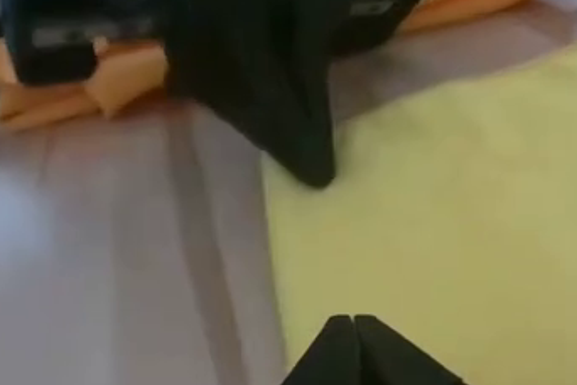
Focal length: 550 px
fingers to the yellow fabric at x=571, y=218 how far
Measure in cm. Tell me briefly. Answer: 9.8 centimetres.
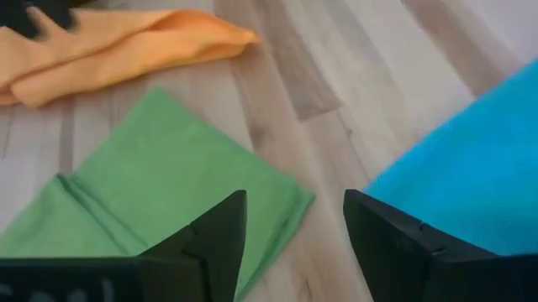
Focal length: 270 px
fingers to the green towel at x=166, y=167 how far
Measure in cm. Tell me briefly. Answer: 16.5 centimetres.
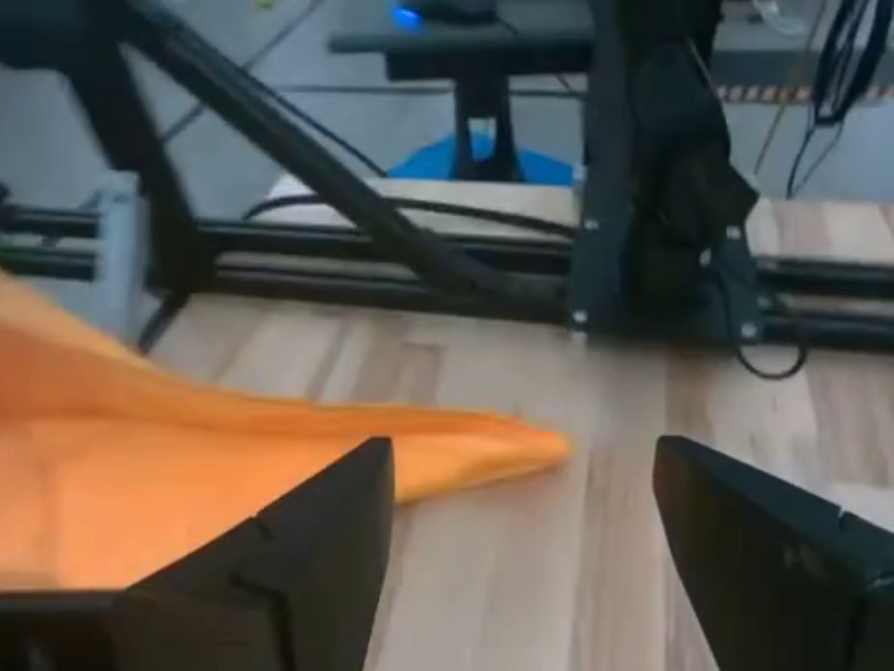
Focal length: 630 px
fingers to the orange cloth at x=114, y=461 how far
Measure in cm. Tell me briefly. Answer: 33.6 centimetres.
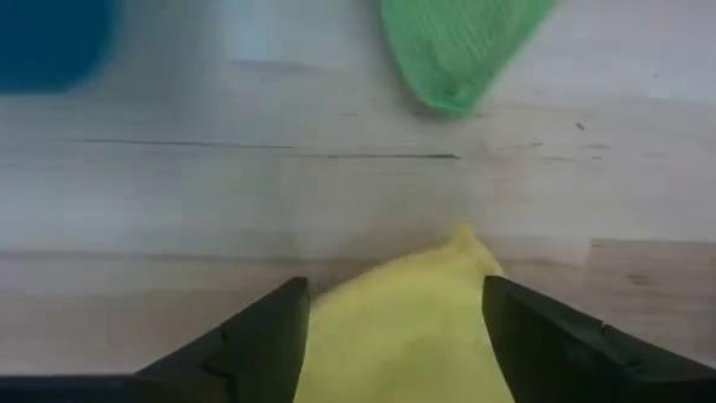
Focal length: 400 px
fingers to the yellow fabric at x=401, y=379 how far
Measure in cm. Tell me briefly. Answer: 2.9 centimetres.
